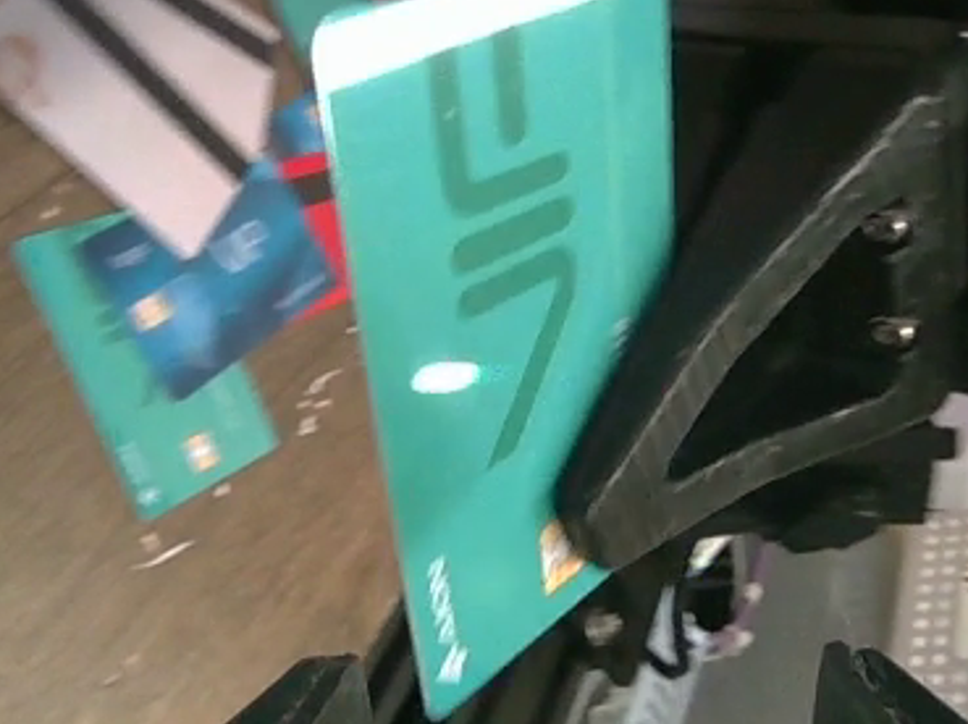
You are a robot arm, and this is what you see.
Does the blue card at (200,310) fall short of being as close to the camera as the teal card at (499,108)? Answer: yes
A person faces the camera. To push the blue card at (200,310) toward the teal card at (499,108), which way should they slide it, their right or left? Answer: left
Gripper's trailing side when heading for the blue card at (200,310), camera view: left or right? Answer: right
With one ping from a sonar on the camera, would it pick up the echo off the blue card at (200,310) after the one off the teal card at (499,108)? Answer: yes
